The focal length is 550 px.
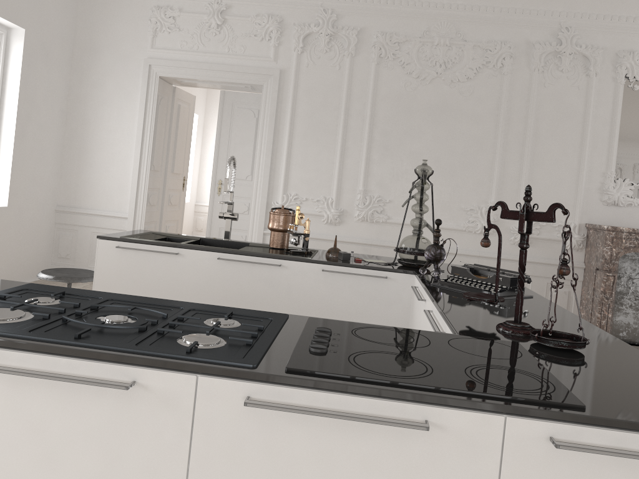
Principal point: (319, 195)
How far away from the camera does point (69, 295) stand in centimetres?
166

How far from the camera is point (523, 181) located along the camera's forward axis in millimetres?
5917

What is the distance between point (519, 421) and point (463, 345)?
0.43 m

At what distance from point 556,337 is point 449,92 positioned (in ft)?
15.1

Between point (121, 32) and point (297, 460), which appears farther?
point (121, 32)

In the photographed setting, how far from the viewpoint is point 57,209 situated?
20.7ft

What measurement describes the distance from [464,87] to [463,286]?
12.8 feet

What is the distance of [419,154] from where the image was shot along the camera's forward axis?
6.03 m

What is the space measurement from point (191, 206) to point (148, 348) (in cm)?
1035

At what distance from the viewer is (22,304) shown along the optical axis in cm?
146

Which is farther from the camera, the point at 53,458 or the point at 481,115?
the point at 481,115

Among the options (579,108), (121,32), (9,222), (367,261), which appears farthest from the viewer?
(121,32)

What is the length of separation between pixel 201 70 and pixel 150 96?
666 millimetres

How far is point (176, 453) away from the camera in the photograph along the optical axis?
45.5 inches

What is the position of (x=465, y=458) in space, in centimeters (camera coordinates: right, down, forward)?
(29, 53, 111)

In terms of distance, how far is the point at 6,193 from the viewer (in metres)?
5.48

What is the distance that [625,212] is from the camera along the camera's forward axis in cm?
586

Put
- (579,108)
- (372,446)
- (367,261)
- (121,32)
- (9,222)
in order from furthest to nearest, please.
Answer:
(121,32) > (579,108) > (9,222) > (367,261) > (372,446)

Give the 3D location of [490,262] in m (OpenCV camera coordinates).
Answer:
(1.84, 0.73, 5.94)

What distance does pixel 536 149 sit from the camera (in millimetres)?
5932

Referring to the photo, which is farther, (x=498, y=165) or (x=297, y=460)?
(x=498, y=165)

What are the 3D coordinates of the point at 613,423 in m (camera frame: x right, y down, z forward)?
(0.58, 0.45, 1.09)

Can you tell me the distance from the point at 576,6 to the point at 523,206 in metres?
4.97
